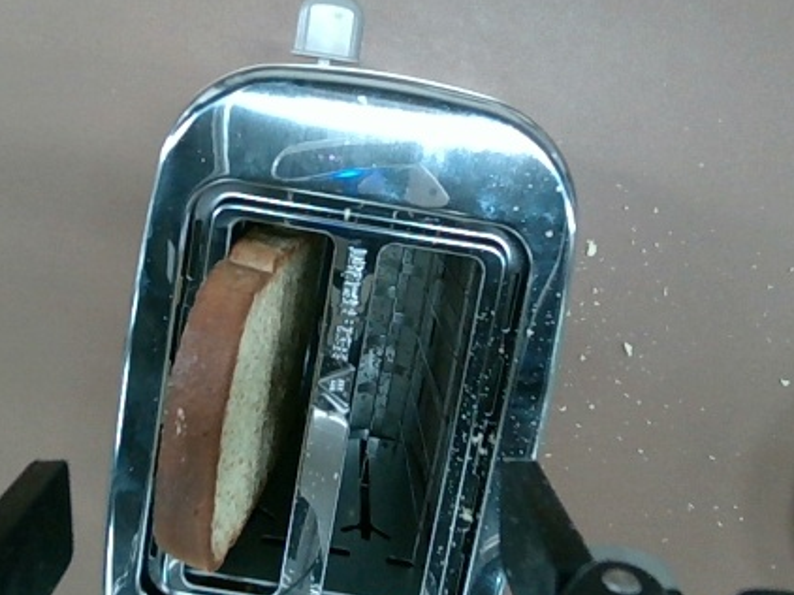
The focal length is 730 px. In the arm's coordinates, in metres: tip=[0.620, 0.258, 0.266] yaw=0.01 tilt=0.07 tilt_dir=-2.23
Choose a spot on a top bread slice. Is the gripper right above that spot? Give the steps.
Top bread slice: pixel (241, 353)
Where the gripper would land: (314, 342)
Error right in the picture ≈ -0.019 m
Error up in the picture ≈ 0.009 m
Picture right, in the arm's axes = (cos(yaw), sin(yaw)) = (cos(0.01), sin(0.01)) = (1.000, 0.010)
Picture up, in the arm's axes = (-sin(yaw), cos(yaw)) = (-0.010, 1.000)
Move = error right * picture right + error up * picture up = -0.019 * (1.000, 0.010) + 0.009 * (-0.010, 1.000) = (-0.019, 0.009) m
Goal = tip + move = (0.620, 0.258) + (-0.019, 0.009) = (0.601, 0.267) m
Length of the move = sqrt((-0.019)^2 + 0.009^2) = 0.021 m
Lined up (within 0.02 m)? 0.021 >= 0.02, so no
